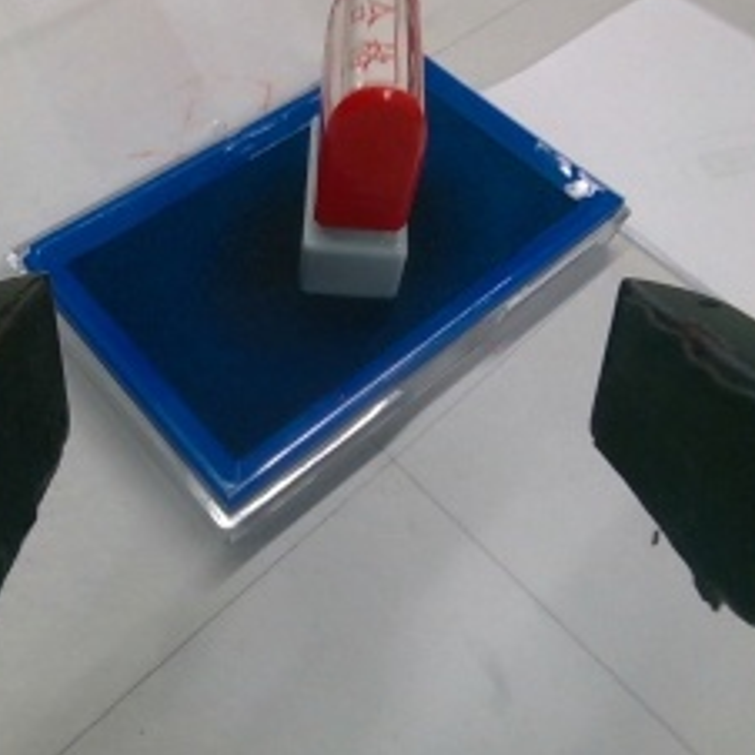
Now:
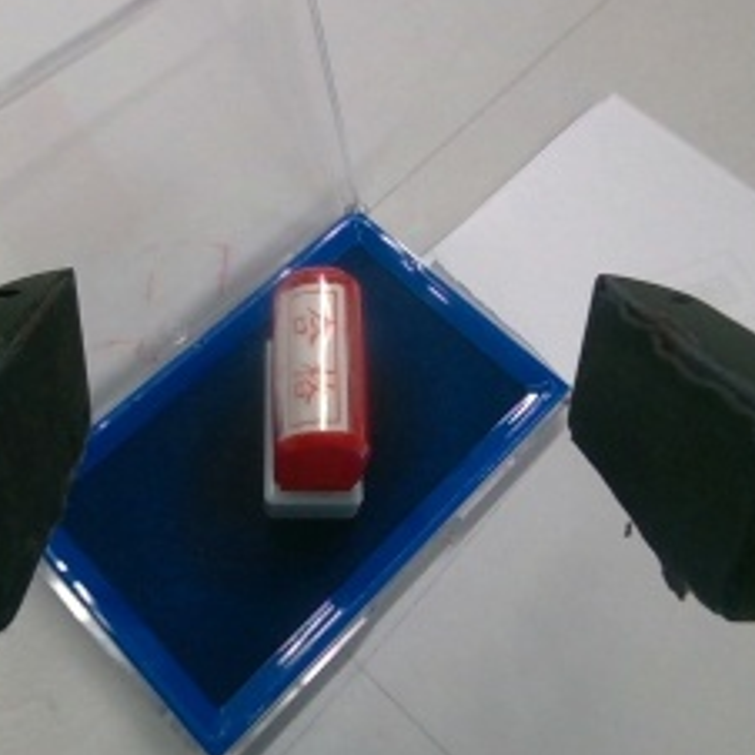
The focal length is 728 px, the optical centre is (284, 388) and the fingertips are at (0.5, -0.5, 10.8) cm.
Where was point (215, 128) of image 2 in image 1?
out of view
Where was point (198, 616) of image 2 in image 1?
[219, 373]
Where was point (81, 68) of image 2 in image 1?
out of view
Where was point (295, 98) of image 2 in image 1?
out of view
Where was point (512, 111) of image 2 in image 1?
out of view
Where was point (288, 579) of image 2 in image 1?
[319, 349]
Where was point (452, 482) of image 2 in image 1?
[499, 273]
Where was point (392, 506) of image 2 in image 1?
[434, 292]
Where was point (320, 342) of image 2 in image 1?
[378, 23]
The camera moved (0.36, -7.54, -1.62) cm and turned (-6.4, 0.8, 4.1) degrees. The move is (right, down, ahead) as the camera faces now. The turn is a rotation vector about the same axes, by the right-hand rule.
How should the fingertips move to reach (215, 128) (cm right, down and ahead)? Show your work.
In image 1: out of view, so can't triangulate
Depth by eye ≈ 20.8 cm
Right of the camera = (x - centre x) * depth / focal length = (215 - 284) * 20.8 / 728 = -2.0 cm
Down from the camera = (y - centre y) * depth / focal length = (128 - 388) * 20.8 / 728 = -7.4 cm
From the fingertips = (right, down, depth) - fingertips = (-2.0, -7.4, 20.8) - (0.5, -0.5, 10.8) = (-2.5, -6.9, 10.0) cm
If I closed now, would that point be between the fingertips? no
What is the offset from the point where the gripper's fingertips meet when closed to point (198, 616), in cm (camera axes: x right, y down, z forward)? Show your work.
In image 1: (219, 373)
Lens distortion: small
With the camera's turn undone = (219, 373) rotated by (6.4, -0.8, -4.1) degrees = (204, 296)
Disparity in y = 296 - 616 = -320 px
Pixels from centre = 296 - 388 = -92 px
Depth = (focal length * move down - pixels from centre * move ahead) / disparity = (728 * (-7.54) - (-92) * (-1.62)) / (-320) = (-5489.12 - 149.04) / (-320) = -5638.16 / (-320) = 17.6 cm
Right of the camera = (x - centre x) * depth / focal length = (198 - 284) * 17.6 / 728 = -2.1 cm
Down from the camera = (y - centre y) * depth / focal length = (616 - 388) * 17.6 / 728 = 5.5 cm
From the fingertips = (right, down, depth) - fingertips = (-2.1, 5.5, 17.6) - (0.5, -0.5, 10.8) = (-2.6, 6.0, 6.8) cm
If I closed now, would that point be between the fingertips? no
